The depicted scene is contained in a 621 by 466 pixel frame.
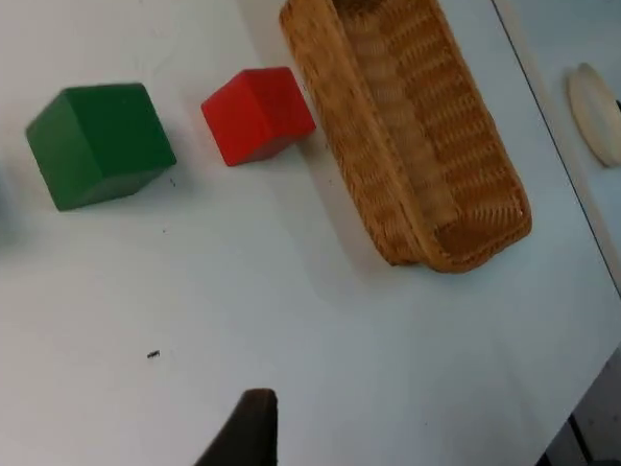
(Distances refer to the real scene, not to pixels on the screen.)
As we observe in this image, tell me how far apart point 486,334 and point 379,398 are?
18.1 centimetres

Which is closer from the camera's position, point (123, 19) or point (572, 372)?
point (123, 19)

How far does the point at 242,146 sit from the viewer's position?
443 mm

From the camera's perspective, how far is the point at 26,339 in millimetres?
320

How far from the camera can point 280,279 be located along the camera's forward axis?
45.4 centimetres

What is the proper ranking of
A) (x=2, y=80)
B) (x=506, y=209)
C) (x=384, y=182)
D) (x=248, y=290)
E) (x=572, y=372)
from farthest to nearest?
(x=572, y=372), (x=506, y=209), (x=384, y=182), (x=248, y=290), (x=2, y=80)

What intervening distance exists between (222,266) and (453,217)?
0.295 metres

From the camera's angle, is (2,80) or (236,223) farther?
(236,223)

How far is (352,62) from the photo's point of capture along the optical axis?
49.8 centimetres

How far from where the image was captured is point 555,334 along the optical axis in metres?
0.712

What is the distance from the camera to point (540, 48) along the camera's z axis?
3.107ft

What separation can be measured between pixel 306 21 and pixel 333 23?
1.30 inches

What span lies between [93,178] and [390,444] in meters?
0.288

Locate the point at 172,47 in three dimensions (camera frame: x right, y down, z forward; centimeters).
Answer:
(-10.0, -13.4, 46.8)

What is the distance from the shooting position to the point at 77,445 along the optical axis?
0.317 meters

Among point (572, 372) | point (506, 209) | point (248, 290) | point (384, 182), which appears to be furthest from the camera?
point (572, 372)

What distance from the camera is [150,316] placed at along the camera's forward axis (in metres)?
0.373

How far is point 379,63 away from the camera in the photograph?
650 millimetres

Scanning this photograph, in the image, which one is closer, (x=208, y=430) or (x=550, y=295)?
(x=208, y=430)

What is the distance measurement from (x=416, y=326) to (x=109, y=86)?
32.1 cm

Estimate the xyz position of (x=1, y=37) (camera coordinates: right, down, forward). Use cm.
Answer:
(-17.9, -11.4, 37.7)

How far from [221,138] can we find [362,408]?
219 millimetres

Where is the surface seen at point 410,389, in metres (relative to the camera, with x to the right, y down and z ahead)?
(0.080, 0.125, 0.509)
